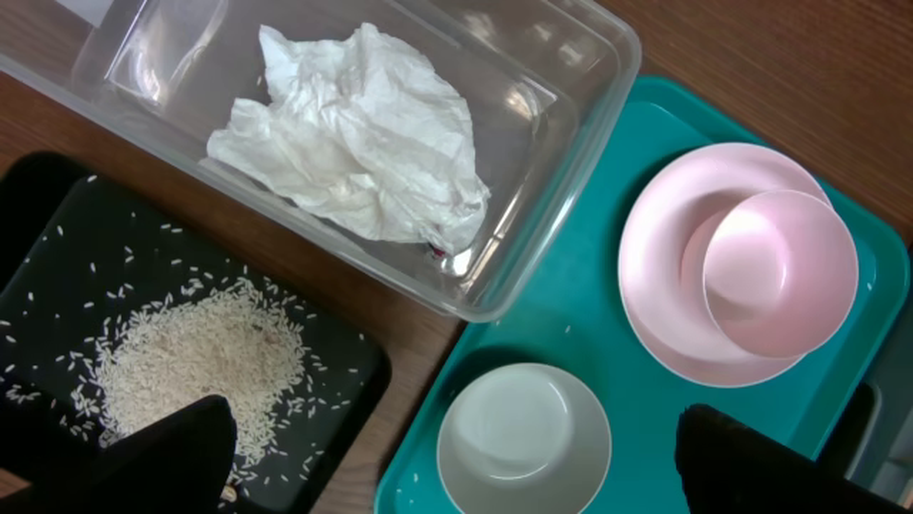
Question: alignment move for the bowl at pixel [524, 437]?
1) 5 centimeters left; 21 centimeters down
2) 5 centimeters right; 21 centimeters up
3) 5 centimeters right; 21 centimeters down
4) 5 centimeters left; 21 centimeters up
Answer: 3) 5 centimeters right; 21 centimeters down

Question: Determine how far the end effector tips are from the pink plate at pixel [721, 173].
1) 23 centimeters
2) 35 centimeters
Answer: 2) 35 centimeters

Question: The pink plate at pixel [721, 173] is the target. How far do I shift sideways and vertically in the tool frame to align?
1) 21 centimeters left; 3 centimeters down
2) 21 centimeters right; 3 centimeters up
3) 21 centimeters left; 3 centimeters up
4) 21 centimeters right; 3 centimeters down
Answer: 4) 21 centimeters right; 3 centimeters down

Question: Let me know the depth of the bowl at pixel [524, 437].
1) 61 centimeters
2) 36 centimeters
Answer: 2) 36 centimeters

